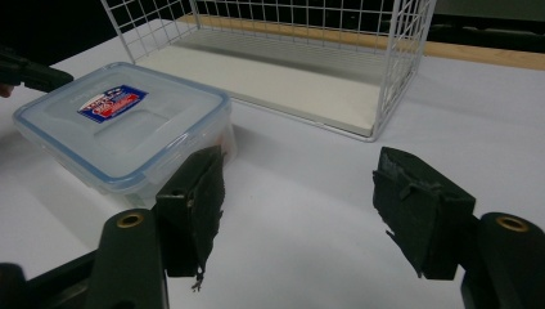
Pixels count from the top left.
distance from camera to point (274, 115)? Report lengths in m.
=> It's about 0.330 meters away.
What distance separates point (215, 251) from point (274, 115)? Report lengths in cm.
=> Around 17.4 centimeters.
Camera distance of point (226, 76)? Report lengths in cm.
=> Looks like 38.5 centimeters.
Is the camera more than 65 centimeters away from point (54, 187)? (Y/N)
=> N
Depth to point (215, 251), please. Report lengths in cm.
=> About 21.3 centimeters from the camera.
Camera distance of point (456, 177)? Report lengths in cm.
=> I'd estimate 23.7 centimeters.
